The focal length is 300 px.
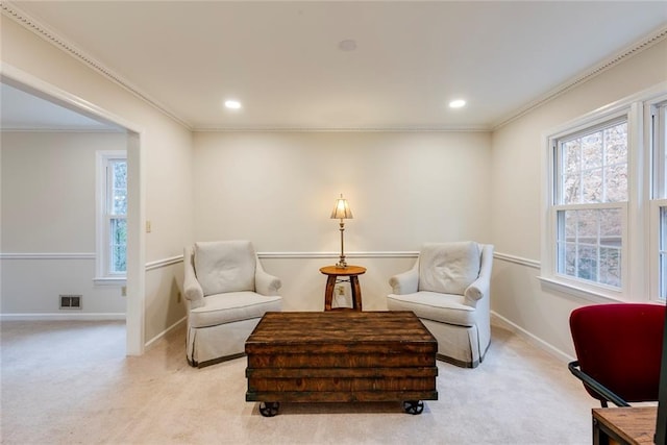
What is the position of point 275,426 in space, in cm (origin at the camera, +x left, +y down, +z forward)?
(33, 117, 169)

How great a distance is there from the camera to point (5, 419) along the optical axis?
1.75 metres

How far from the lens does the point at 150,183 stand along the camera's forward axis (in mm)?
2742

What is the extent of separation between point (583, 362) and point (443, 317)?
1.25 meters

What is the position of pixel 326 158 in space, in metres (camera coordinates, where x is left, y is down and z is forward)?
(0.08, -0.77, 3.57)

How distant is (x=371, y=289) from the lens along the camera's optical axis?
3.58 meters

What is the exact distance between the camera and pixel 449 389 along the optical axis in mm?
2064

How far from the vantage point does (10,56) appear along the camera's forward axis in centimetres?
161

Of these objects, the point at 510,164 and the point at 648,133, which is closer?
the point at 648,133

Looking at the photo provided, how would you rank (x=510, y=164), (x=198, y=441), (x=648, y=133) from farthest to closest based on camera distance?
1. (x=510, y=164)
2. (x=648, y=133)
3. (x=198, y=441)

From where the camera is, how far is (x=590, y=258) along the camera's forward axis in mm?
2352

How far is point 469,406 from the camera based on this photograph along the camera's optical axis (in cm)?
186

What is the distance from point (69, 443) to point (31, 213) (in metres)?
3.12

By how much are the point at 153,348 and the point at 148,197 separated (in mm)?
1393

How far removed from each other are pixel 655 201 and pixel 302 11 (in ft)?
7.93

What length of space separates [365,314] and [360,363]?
1.86 ft

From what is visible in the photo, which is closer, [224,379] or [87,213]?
[224,379]

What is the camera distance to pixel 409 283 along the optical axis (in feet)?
9.74

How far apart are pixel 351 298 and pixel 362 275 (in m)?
0.30

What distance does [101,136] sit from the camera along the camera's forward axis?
3529mm

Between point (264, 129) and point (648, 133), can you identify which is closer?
point (648, 133)

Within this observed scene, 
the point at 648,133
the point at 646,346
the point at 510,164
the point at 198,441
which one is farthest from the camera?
the point at 510,164

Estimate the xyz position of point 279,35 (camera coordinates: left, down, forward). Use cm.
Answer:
(33, -114, 180)
